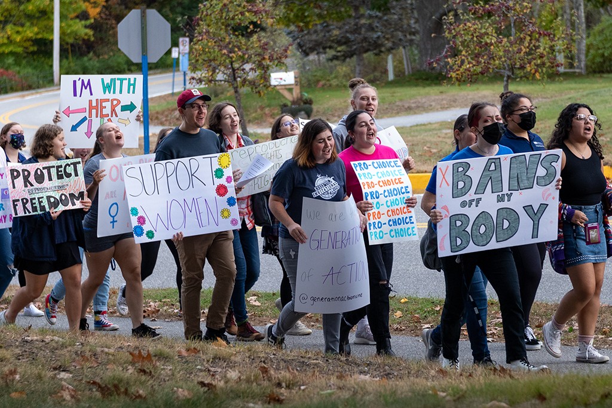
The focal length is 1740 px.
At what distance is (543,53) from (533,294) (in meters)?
24.8

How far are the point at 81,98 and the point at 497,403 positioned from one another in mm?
9590

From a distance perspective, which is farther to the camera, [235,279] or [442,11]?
[442,11]

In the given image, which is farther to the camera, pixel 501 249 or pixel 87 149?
pixel 87 149

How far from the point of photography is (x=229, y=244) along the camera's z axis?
13.6 meters

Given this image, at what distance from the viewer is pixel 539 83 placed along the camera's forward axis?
208 ft

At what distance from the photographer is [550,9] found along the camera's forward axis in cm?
4541

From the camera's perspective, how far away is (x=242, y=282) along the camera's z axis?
14711 millimetres

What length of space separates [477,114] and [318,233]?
1.51m

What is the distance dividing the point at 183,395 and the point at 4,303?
795 cm

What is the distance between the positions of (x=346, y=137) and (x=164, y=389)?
4.37 meters

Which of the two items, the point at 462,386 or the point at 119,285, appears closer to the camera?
the point at 462,386

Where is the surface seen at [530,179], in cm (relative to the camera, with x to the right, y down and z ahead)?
(154, -17, 1192)

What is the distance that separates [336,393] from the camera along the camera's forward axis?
9867 millimetres

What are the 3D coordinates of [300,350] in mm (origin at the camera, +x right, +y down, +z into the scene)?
(-42, 1093, 12984)

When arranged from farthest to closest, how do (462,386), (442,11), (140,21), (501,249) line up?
1. (442,11)
2. (140,21)
3. (501,249)
4. (462,386)

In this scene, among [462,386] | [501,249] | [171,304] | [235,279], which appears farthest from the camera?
[171,304]

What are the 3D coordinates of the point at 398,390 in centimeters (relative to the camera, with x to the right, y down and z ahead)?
(52, 104, 971)

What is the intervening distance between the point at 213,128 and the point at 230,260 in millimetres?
1694

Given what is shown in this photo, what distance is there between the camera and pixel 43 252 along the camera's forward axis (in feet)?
44.1

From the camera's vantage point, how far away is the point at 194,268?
1337 cm

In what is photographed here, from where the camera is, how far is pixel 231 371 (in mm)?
11164

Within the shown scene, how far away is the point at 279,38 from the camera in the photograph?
253 feet
